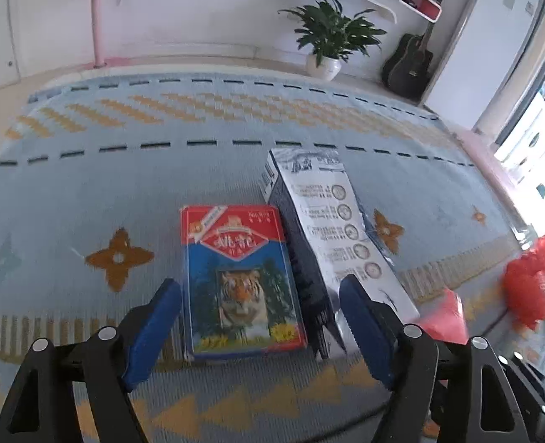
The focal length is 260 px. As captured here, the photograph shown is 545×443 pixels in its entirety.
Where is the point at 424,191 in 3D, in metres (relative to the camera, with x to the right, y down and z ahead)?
(0.175, -0.033, 0.256)

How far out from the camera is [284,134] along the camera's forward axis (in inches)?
9.58

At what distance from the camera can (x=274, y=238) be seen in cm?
14.8

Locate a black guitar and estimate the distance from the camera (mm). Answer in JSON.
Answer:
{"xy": [409, 65], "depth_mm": 1405}

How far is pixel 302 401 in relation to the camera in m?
0.12

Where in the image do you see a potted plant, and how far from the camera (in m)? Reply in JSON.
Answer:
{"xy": [329, 34], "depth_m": 1.007}

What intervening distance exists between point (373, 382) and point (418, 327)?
84 millimetres

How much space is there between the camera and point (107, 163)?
17.0 cm

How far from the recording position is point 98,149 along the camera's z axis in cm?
17.6

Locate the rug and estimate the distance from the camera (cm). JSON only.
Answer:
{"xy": [137, 172], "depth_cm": 17.3}

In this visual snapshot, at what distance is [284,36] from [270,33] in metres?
0.09

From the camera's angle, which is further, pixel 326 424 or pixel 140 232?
pixel 140 232

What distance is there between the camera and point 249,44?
4.053 feet

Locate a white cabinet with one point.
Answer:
(485,30)

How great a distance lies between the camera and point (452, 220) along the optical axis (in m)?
0.24

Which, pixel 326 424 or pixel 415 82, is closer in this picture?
pixel 326 424

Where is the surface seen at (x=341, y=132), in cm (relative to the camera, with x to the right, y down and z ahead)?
(7.9, -10.1, 27.4)

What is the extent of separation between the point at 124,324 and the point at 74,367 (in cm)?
2.5

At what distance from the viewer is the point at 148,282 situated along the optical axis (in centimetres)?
13.3

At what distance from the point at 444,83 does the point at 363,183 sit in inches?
76.91

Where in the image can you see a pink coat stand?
(97, 19)

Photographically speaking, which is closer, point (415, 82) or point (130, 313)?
point (130, 313)
